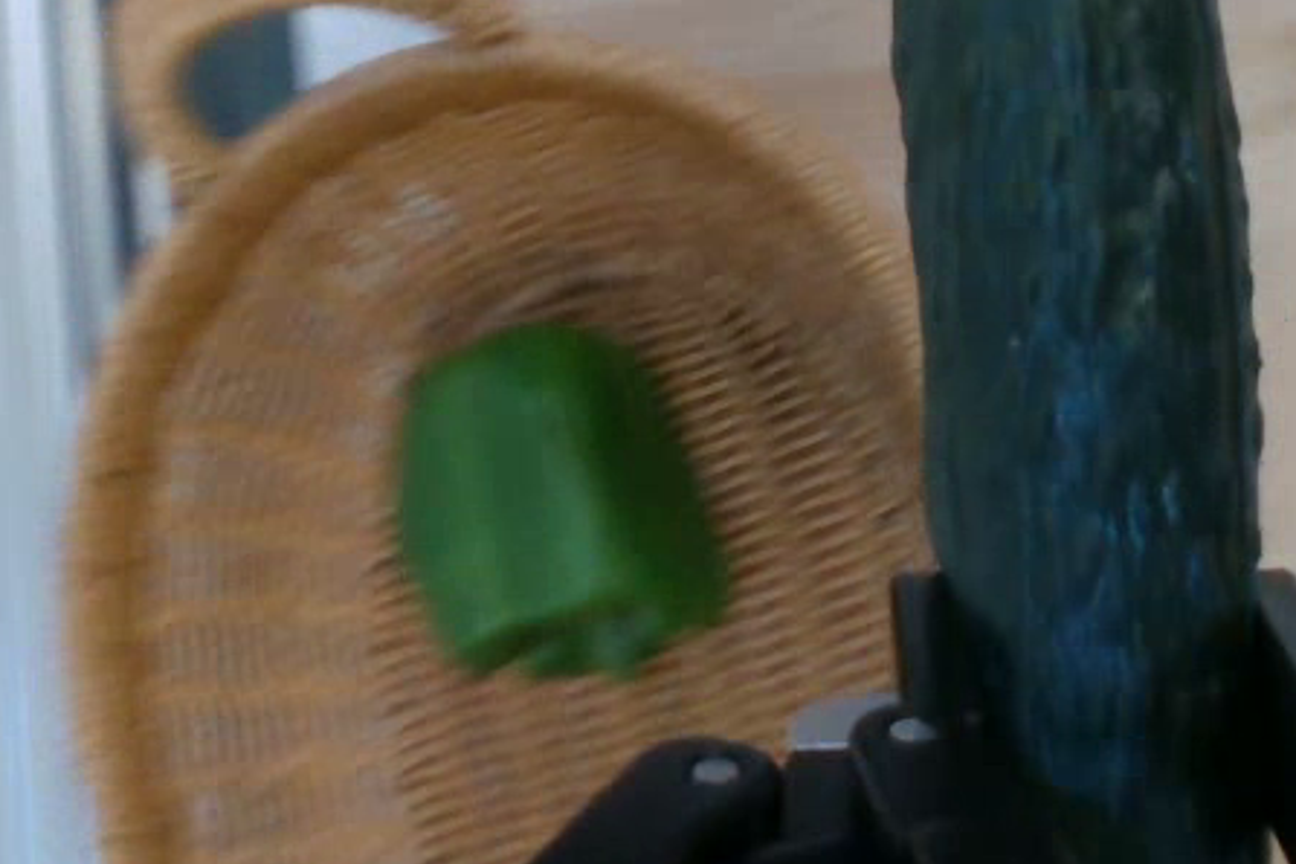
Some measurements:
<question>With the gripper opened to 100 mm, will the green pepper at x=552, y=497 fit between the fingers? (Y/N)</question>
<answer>Y.</answer>
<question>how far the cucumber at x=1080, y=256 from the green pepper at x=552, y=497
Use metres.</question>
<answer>It's about 0.258 m.</answer>
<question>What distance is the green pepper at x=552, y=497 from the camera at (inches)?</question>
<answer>15.5 in or so.</answer>
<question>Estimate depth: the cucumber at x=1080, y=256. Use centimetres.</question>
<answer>Around 15.2 cm.</answer>
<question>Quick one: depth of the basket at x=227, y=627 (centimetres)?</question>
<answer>Approximately 48.8 cm.</answer>
